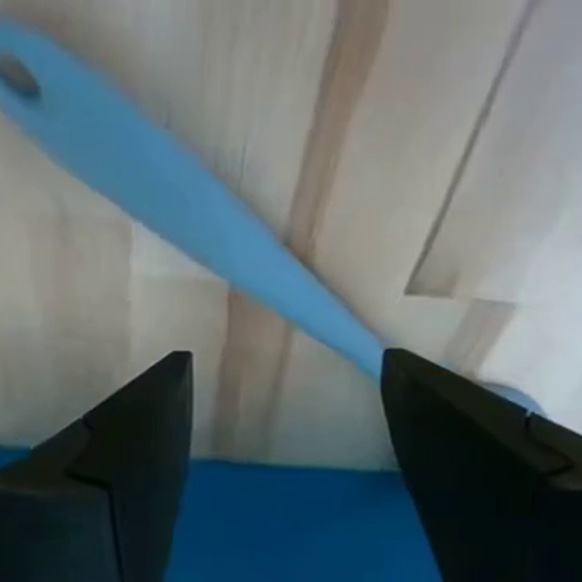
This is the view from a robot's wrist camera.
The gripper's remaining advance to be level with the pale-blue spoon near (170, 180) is 0.044 m.
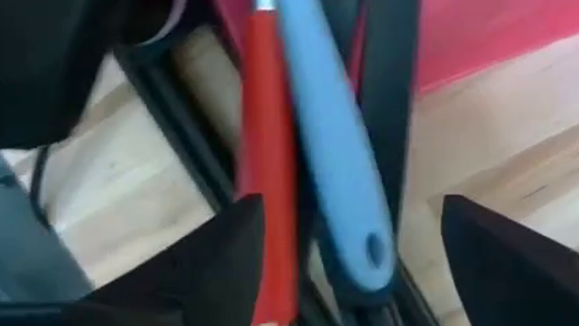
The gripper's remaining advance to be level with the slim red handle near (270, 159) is 0.050 m.
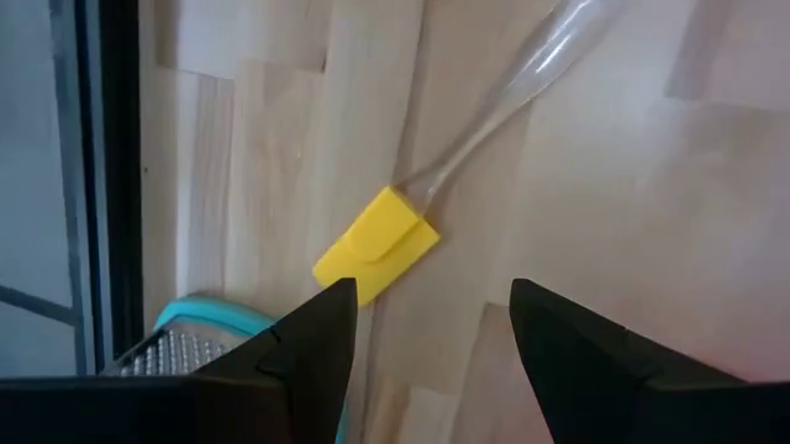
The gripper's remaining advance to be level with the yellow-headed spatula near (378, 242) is 0.066 m.
